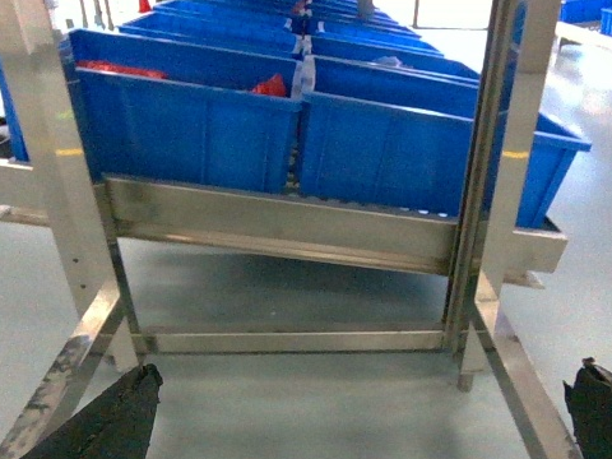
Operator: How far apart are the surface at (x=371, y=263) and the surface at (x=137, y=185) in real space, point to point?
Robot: 41.1 centimetres
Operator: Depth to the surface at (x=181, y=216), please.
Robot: 84.1 centimetres
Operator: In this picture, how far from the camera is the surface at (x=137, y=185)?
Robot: 81.0 centimetres
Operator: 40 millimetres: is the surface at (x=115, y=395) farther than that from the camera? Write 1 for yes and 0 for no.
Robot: 1
